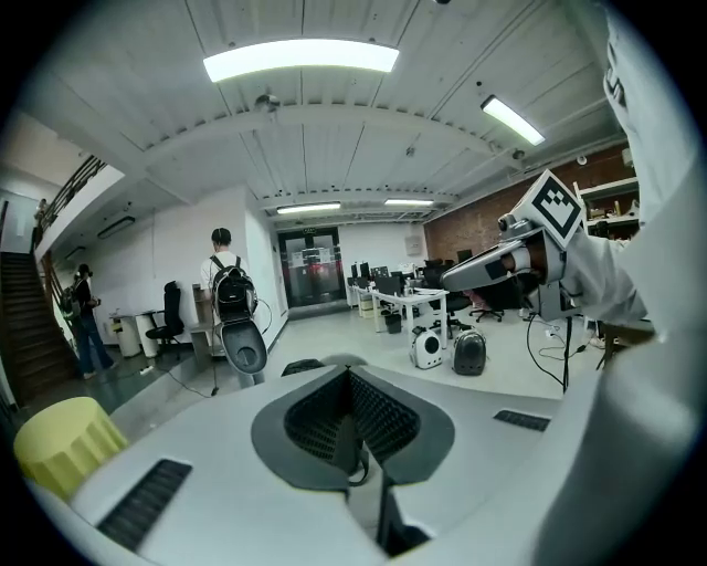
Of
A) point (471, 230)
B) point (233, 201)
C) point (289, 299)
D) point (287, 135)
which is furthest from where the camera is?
point (289, 299)

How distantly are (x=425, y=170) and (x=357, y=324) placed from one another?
3360mm

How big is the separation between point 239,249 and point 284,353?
176.6cm

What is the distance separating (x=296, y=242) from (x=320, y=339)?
3083 mm

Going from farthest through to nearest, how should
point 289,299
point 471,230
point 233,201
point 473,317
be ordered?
point 289,299 → point 471,230 → point 473,317 → point 233,201

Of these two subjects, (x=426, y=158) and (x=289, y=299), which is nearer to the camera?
(x=426, y=158)

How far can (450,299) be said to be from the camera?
2350 mm

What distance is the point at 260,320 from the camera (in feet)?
7.846

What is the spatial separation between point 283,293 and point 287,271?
666 millimetres

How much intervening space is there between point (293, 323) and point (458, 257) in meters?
4.590

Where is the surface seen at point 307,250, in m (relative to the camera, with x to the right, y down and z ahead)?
(-1.260, -0.973, 4.793)

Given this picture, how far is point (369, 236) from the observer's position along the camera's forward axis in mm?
5029

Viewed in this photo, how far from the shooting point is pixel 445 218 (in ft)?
14.411

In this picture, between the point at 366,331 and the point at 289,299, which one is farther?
the point at 289,299

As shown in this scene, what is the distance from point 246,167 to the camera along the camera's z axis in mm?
1864

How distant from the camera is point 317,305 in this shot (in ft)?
15.973

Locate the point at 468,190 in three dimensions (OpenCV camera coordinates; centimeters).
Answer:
(295.2, -230.7, 331.8)

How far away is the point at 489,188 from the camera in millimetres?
2746

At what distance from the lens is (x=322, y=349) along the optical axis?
2.488 meters

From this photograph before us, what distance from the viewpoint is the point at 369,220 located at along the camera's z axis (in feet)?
15.454

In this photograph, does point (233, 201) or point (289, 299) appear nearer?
point (233, 201)

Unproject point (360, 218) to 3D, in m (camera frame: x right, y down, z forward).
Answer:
(0.305, -1.905, 4.688)

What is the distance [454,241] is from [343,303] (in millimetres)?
3737
